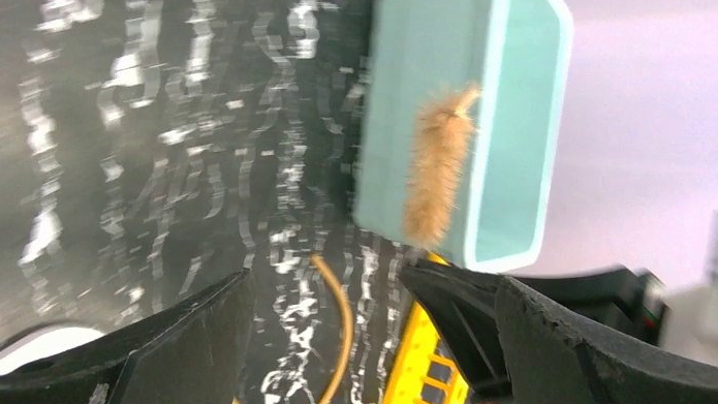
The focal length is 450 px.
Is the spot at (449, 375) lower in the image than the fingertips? Yes.
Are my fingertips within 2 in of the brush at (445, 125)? no
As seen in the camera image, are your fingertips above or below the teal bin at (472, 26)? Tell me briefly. In the camera image, the fingertips are below the teal bin at (472, 26).
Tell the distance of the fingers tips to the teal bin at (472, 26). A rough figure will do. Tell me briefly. Distance from the claw tips to the teal bin at (472, 26) is estimated at 0.30 m.
